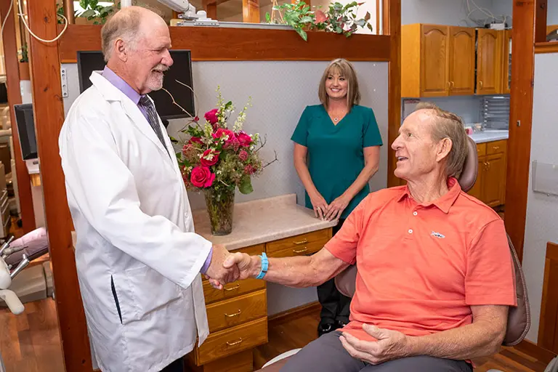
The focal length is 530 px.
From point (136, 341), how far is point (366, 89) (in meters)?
2.22

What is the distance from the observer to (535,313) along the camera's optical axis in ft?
8.68

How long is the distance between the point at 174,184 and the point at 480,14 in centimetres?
550

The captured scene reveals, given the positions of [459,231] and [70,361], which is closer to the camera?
[459,231]

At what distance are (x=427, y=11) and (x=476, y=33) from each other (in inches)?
23.2

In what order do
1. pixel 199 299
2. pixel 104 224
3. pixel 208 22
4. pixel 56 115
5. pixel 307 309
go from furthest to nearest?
pixel 307 309, pixel 208 22, pixel 56 115, pixel 199 299, pixel 104 224

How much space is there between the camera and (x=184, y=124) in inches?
106

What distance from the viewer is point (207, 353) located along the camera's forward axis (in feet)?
7.76

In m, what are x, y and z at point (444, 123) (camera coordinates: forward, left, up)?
(1.70, -0.53, 0.20)

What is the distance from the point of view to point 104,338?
1739mm

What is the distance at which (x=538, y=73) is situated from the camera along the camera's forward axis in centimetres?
252

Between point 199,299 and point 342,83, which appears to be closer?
point 199,299

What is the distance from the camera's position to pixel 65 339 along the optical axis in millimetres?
2422

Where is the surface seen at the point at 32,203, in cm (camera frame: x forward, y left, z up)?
(530, 248, -18)

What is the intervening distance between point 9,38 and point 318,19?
3495mm

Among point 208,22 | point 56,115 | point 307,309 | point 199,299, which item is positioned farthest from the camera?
point 307,309

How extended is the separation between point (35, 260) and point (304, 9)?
3.24 m

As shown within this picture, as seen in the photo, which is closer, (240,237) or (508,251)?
(508,251)

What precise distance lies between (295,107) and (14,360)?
85.2 inches

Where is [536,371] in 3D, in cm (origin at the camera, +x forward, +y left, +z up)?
(254, -124, -90)

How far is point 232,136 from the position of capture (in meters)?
2.34

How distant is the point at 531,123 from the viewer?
8.45 ft

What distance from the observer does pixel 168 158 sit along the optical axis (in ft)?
5.67
